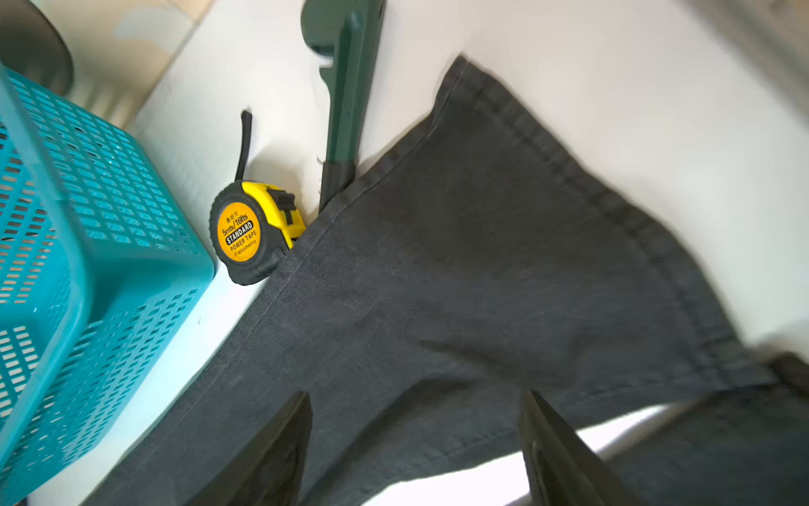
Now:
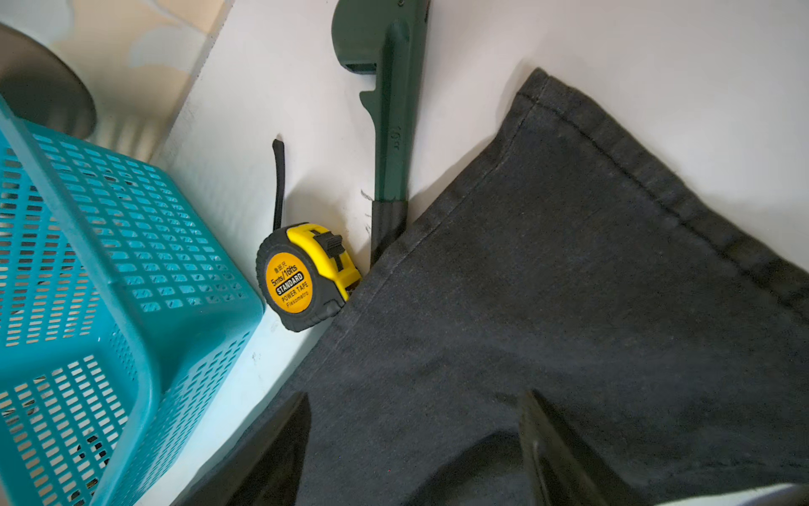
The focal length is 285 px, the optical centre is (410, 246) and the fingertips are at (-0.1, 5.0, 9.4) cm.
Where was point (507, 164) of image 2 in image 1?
[436, 132]
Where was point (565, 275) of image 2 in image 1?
[477, 223]
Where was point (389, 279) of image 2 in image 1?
[331, 227]
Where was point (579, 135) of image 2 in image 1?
[490, 110]
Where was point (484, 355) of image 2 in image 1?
[413, 305]
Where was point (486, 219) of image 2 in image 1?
[418, 178]
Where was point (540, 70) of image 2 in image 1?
[462, 55]
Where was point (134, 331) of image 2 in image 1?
[75, 244]
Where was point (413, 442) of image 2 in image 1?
[345, 399]
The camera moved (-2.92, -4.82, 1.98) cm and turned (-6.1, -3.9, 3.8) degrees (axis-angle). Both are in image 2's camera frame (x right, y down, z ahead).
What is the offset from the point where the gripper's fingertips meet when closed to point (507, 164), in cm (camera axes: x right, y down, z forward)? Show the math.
Match in image 1: (436, 132)
Lens distortion: small
With the camera's turn undone = (436, 132) rotated by (6.1, 3.9, -3.8) degrees = (448, 92)
Parallax in y = 92 - 164 = -72 px
Pixels from centre = 92 - 246 = -154 px
Depth = (focal length * move down - pixels from centre * move ahead) / parallax = (285 * (-4.82) - (-154) * 1.98) / (-72) = (-1373.7 - (-304.92)) / (-72) = -1068.78 / (-72) = 14.8 cm
Right of the camera ≈ 5.0 cm
Down from the camera ≈ -4.0 cm
From the fingertips = (right, down, depth) - fingertips = (5.0, -4.0, 14.8) - (-0.1, 5.0, 9.4) = (5.1, -9.0, 5.4) cm
Would the fingertips close on that exact spot? no
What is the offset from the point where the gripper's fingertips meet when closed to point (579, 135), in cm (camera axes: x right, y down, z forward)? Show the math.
Match in image 1: (490, 110)
Lens distortion: small
With the camera's turn undone = (490, 110) rotated by (6.1, 3.9, -3.8) degrees = (506, 61)
Parallax in y = 61 - 135 = -74 px
Pixels from centre = 61 - 246 = -185 px
Depth = (focal length * move down - pixels from centre * move ahead) / parallax = (285 * (-4.82) - (-185) * 1.98) / (-74) = (-1373.7 - (-366.3)) / (-74) = -1007.4 / (-74) = 13.6 cm
Right of the camera ≈ 8.1 cm
Down from the camera ≈ -4.9 cm
From the fingertips = (right, down, depth) - fingertips = (8.1, -4.9, 13.6) - (-0.1, 5.0, 9.4) = (8.2, -9.9, 4.2) cm
Would the fingertips close on that exact spot? no
